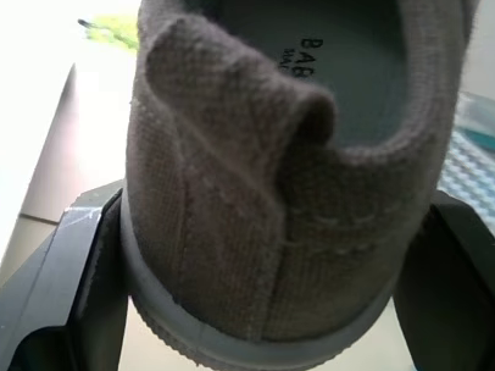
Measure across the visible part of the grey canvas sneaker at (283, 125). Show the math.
True span ≈ 4.1 cm
Edges: (130, 122), (449, 129)
Apparent span = sqrt((449 - 130)^2 + (129 - 122)^2) = 319 px
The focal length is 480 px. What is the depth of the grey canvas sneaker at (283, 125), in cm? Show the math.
Distance = focal length * true span / apparent span = 480 * 4.1 / 319 = 6.2 cm
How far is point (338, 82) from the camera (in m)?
0.086
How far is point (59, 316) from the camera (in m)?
0.061
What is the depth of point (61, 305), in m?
0.063
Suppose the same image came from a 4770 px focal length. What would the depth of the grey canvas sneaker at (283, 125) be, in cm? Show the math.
Distance = focal length * true span / apparent span = 4770 * 4.1 / 319 = 61.3 cm
